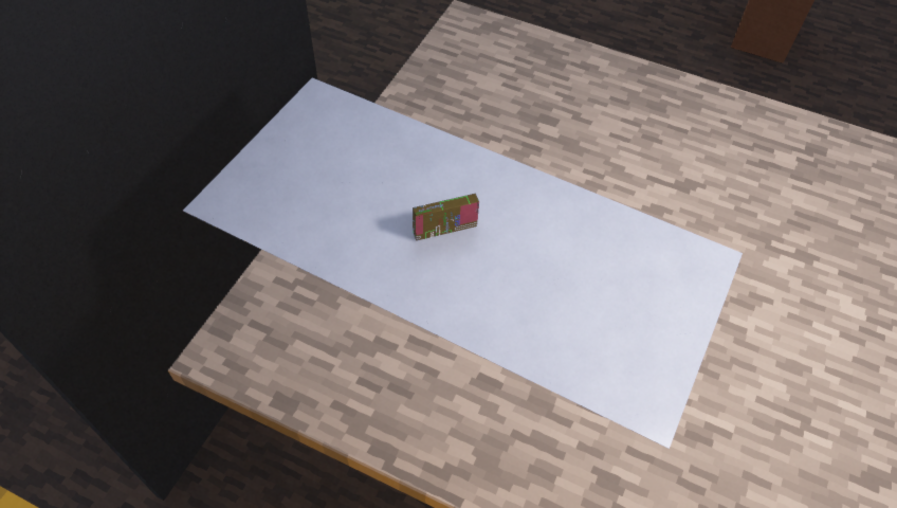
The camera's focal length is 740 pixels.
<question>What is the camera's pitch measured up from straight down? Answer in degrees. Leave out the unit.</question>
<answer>35</answer>
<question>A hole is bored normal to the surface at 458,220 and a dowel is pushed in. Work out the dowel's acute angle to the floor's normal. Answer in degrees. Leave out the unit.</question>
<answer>90</answer>
